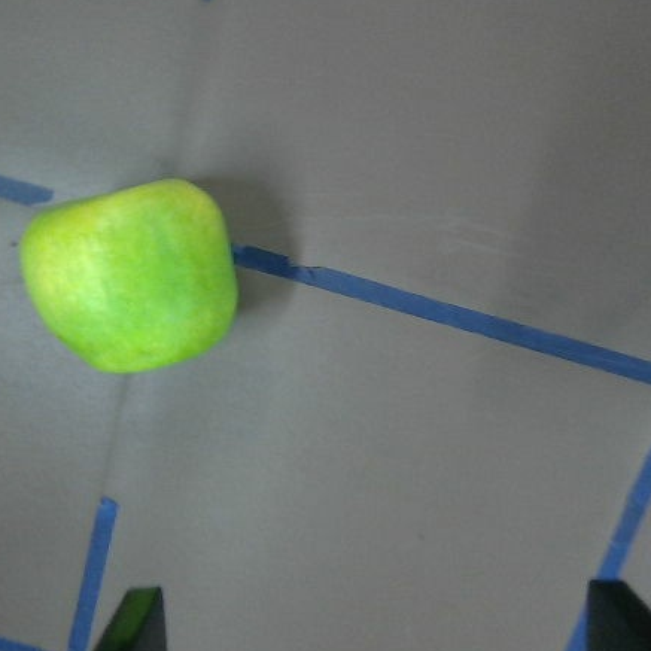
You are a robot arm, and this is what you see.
Wider than 3.1cm? I mean the green apple.
Answer: Yes
